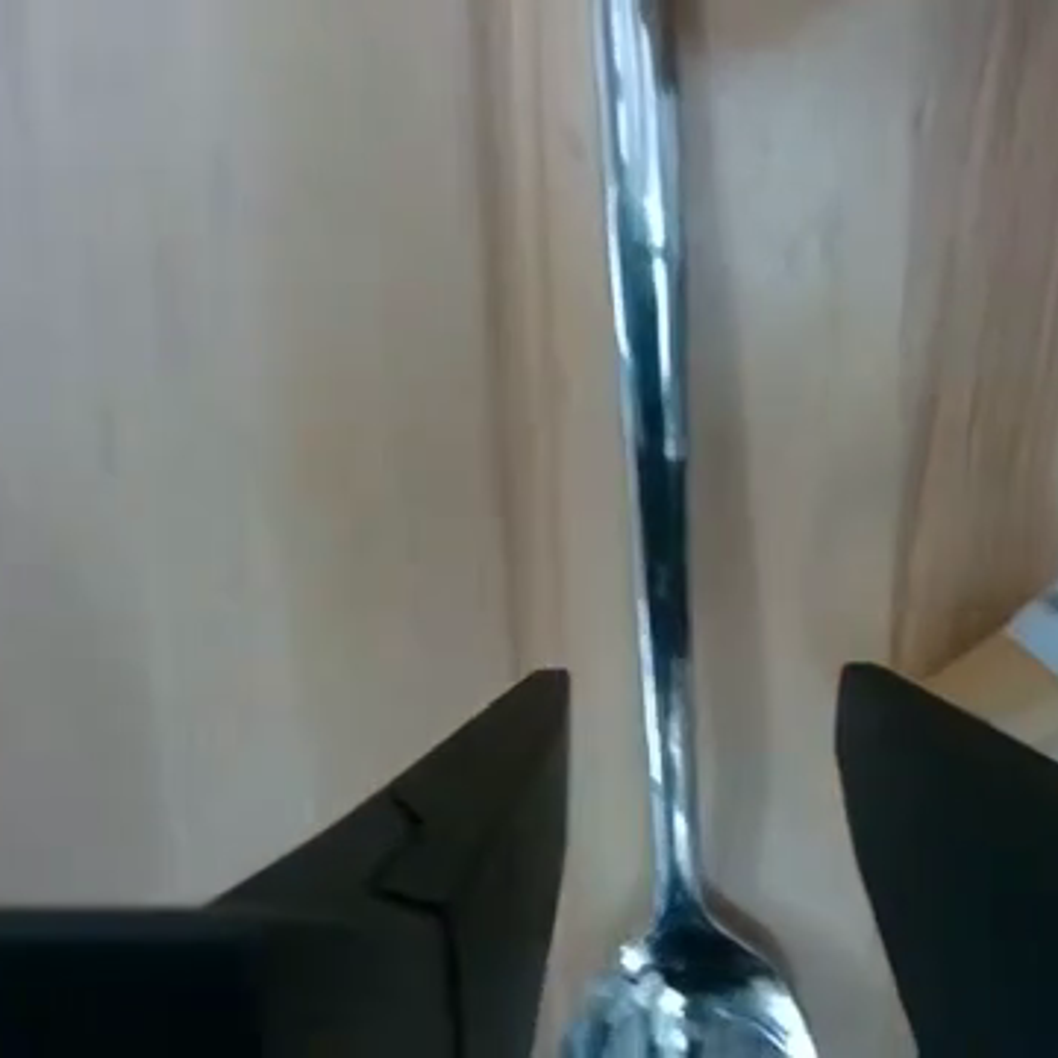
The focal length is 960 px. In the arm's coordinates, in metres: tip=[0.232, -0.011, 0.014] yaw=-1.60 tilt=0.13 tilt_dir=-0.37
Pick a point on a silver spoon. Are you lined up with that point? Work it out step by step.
Silver spoon: at (653, 589)
Spot straight below the gripper: (685, 627)
Offset right in the picture ≈ -0.004 m
Offset up in the picture ≈ 0.005 m
Picture right, in the arm's axes = (cos(yaw), sin(yaw)) = (cos(-1.60), sin(-1.60)) = (-0.029, -1.000)
Picture up, in the arm's axes = (-sin(yaw), cos(yaw)) = (1.000, -0.029)
Move = offset right × picture right + offset up × picture up = -0.004 × (-0.029, -1.000) + 0.005 × (1.000, -0.029) = (0.005, 0.004) m
Goal = tip + move = (0.232, -0.011) + (0.005, 0.004) = (0.237, -0.007) m
Length of the move = √(0.005² + 0.004²) = 0.006 m
Lined up (within 0.02 m)? 0.006 < 0.02, so yes
